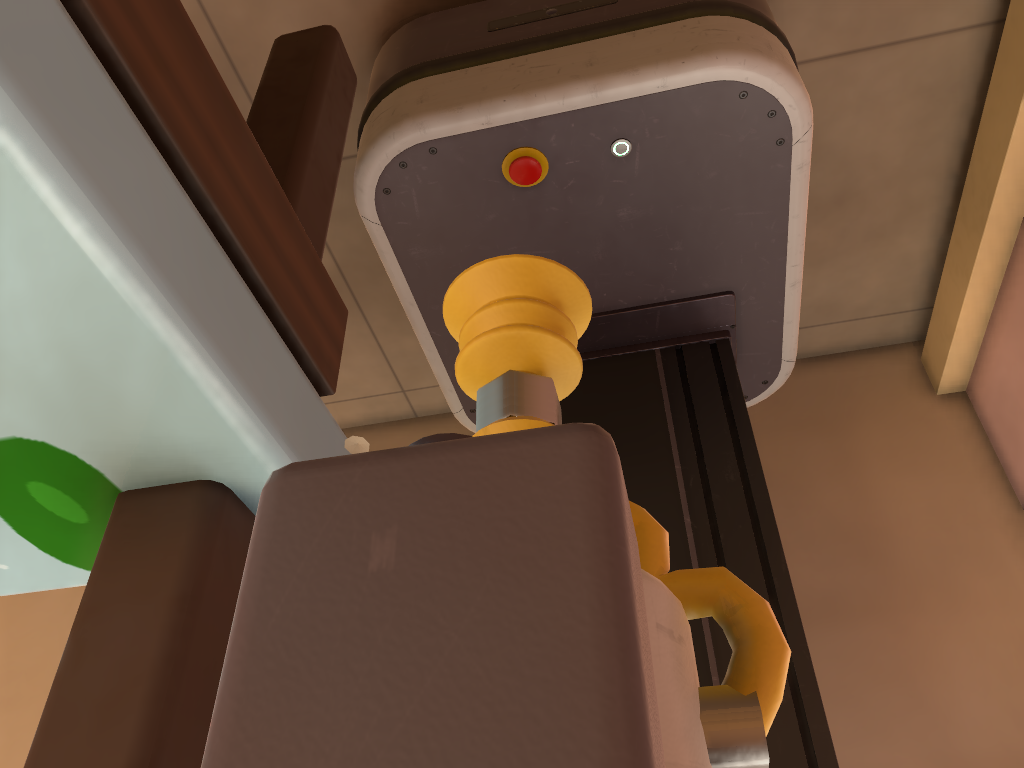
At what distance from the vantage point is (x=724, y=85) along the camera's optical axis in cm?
75.7

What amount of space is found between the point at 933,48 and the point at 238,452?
101.6cm

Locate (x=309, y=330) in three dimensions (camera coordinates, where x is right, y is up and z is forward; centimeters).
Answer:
(-9.7, 2.6, 38.5)

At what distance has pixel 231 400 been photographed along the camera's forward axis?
31.8cm

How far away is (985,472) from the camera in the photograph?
123.2cm

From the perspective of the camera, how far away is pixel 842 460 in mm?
1298

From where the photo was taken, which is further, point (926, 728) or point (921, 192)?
point (921, 192)

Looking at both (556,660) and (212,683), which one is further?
(212,683)

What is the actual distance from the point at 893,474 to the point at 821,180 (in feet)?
1.553

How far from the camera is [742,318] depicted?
0.999 meters

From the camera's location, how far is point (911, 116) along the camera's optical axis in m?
1.069

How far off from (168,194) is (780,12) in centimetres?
88.6

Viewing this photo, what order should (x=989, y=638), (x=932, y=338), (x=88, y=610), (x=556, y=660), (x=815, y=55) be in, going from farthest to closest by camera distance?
(x=932, y=338), (x=989, y=638), (x=815, y=55), (x=88, y=610), (x=556, y=660)

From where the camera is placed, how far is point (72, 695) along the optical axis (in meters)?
0.301

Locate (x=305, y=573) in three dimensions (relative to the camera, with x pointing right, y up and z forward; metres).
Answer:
(-0.016, -0.015, 0.063)

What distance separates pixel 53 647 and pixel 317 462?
1.616 m

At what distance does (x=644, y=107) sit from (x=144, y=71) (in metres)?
0.578

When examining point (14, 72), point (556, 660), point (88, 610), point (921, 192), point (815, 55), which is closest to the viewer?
point (556, 660)

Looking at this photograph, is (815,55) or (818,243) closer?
(815,55)

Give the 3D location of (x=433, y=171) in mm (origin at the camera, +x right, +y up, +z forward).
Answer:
(-80, 217, 825)

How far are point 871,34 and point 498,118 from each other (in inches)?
20.50

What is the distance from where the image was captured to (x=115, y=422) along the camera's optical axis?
1.056ft

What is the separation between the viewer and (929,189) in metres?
1.161
